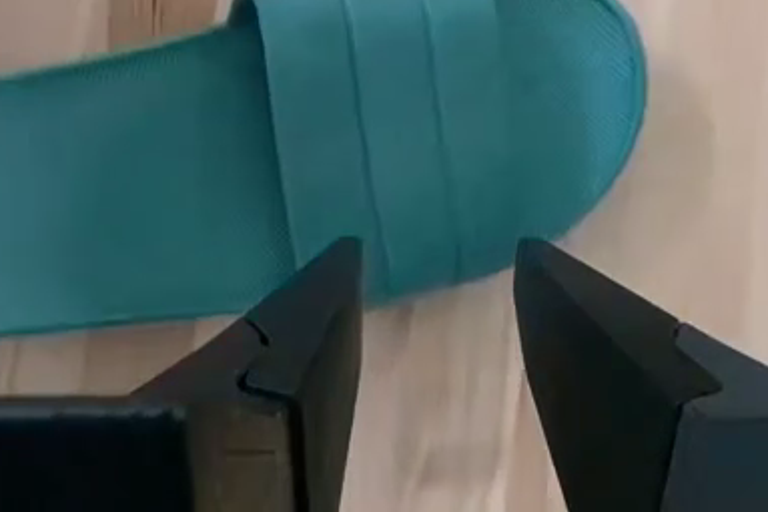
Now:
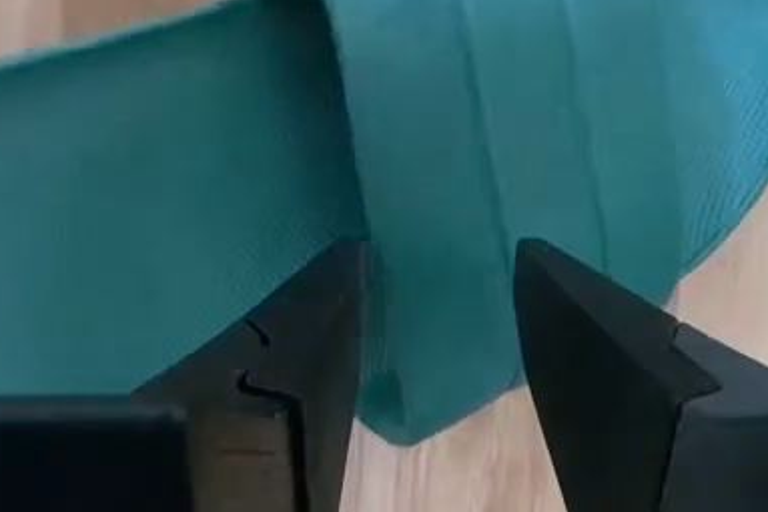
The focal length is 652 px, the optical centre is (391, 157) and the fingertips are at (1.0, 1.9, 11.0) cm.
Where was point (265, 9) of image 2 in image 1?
[237, 35]
